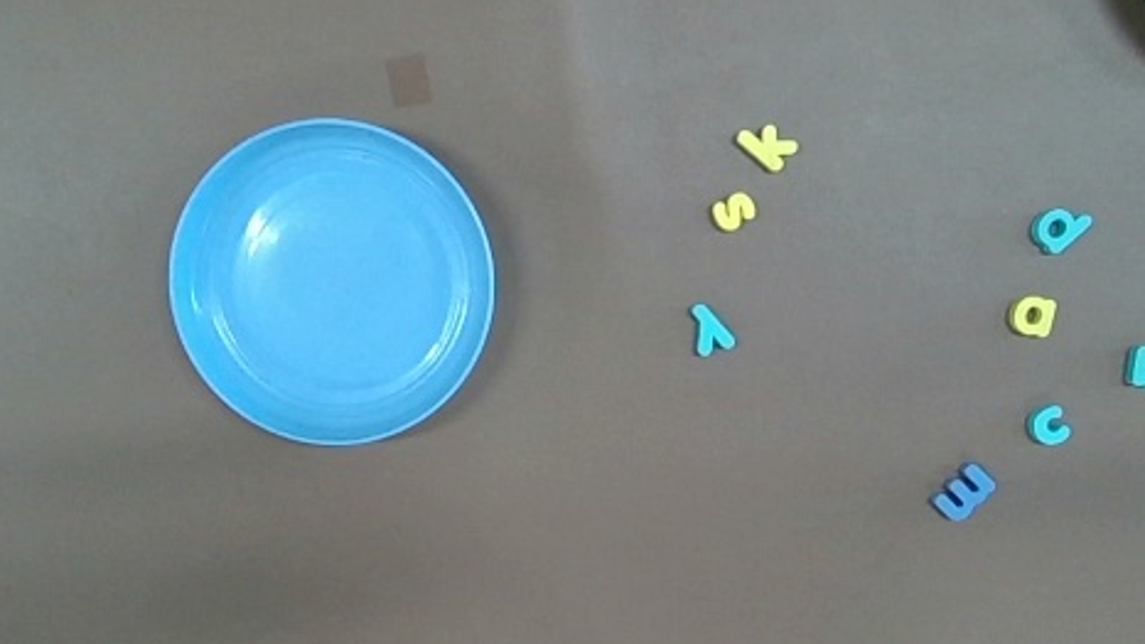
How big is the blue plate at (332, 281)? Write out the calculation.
Physical span ~ 19.8 cm
Opposite edges: (214, 165), (449, 400)
Span in the image = sqrt((449 - 214)**2 + (400 - 165)**2) = 332 px
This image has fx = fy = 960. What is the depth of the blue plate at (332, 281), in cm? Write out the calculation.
Distance from the camera = focal length * physical span / span in the image = 960 * 19.8 / 332 = 57.3 cm
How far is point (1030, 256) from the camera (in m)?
0.599
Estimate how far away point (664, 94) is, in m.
0.585
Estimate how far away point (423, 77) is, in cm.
58.3
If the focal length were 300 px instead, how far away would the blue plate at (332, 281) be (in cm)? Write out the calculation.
Distance from the camera = focal length * physical span / span in the image = 300 * 19.8 / 332 = 17.9 cm
